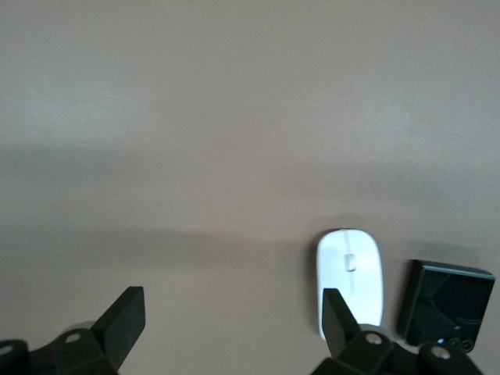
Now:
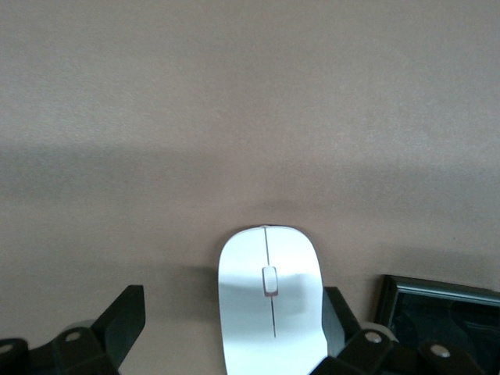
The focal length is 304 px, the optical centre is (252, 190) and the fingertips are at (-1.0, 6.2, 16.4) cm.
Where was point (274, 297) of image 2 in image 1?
[351, 272]
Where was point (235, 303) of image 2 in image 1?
[328, 276]
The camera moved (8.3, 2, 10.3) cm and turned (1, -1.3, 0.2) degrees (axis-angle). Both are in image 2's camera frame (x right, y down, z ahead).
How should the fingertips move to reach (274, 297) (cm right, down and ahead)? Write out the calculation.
In image 1: (351, 272)
Lens distortion: small
With the camera's turn undone = (351, 272) rotated by (-1, 1.3, -0.2) degrees = (359, 278)
Parallax in x = 359 − 274 = 85 px
Pixels from centre = 359 − 252 = 107 px
Depth = (focal length × move right − pixels from centre × move ahead) ÷ parallax = (304 × 8.3 − 107 × 10.3) ÷ 85 = (2523.2 − 1102.1) ÷ 85 = 1421.1 ÷ 85 = 16.7 cm
Right of the camera = (x − centre x) × depth ÷ focal length = (274 − 252) × 16.7 ÷ 304 = 1.2 cm
Down from the camera = (y − centre y) × depth ÷ focal length = (297 − 190) × 16.7 ÷ 304 = 5.9 cm
Offset = (right, down, depth) − fingertips = (1.2, 5.9, 16.7) − (-1.0, 6.2, 16.4) = (2.2, -0.3, 0.3) cm
Would the fingertips close on that exact spot? maybe
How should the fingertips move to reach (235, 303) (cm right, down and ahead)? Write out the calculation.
In image 1: (328, 276)
Lens distortion: small
With the camera's turn undone = (328, 276) rotated by (-1, 1.3, -0.2) degrees = (336, 282)
Parallax in x = 336 − 235 = 101 px
Pixels from centre = 336 − 252 = 84 px
Depth = (focal length × move right − pixels from centre × move ahead) ÷ parallax = (304 × 8.3 − 84 × 10.3) ÷ 101 = (2523.2 − 865.2) ÷ 101 = 1658 ÷ 101 = 16.4 cm
Right of the camera = (x − centre x) × depth ÷ focal length = (235 − 252) × 16.4 ÷ 304 = -0.9 cm
Down from the camera = (y − centre y) × depth ÷ focal length = (303 − 190) × 16.4 ÷ 304 = 6.1 cm
Offset = (right, down, depth) − fingertips = (-0.9, 6.1, 16.4) − (-1.0, 6.2, 16.4) = (0.1, -0.1, 0.0) cm
Would the fingertips close on that exact spot? yes
